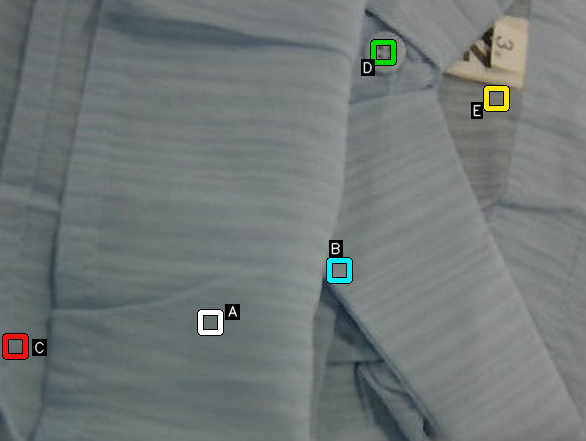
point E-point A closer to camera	point A
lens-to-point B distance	18.0 cm
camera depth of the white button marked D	19.8 cm
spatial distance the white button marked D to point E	3.8 cm
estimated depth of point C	15.0 cm
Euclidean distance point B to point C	8.4 cm
